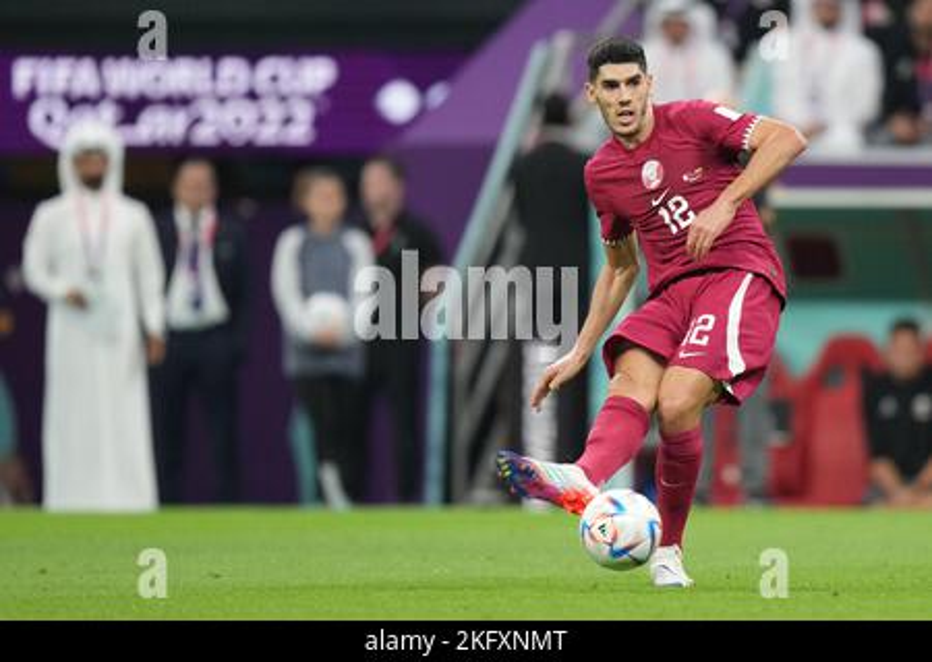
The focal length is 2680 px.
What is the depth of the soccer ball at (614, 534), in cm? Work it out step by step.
Opposite edges: (619, 488), (619, 570)
Physical size ≈ 28.2 cm
Apparent size = 570 - 488 = 82 px
Distance from the camera = focal length × physical size / apparent size = 2680 × 28.2 / 82 = 921.7 cm
